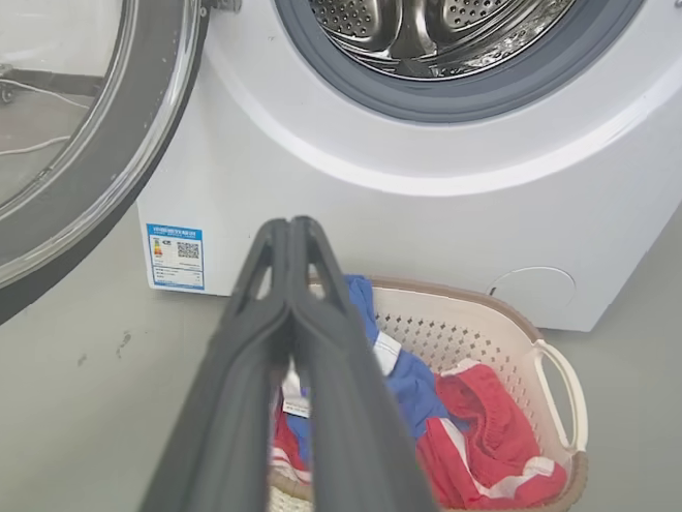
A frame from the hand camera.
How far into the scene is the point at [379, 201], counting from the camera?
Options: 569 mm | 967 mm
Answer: 569 mm
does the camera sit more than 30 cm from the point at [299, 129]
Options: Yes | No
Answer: Yes
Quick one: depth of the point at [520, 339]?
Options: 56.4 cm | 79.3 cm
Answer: 56.4 cm
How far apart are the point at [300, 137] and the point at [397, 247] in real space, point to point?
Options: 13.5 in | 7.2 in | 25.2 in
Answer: 7.2 in
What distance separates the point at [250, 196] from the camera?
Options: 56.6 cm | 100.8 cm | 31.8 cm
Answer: 56.6 cm
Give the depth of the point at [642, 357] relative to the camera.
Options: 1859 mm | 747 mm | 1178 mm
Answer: 747 mm
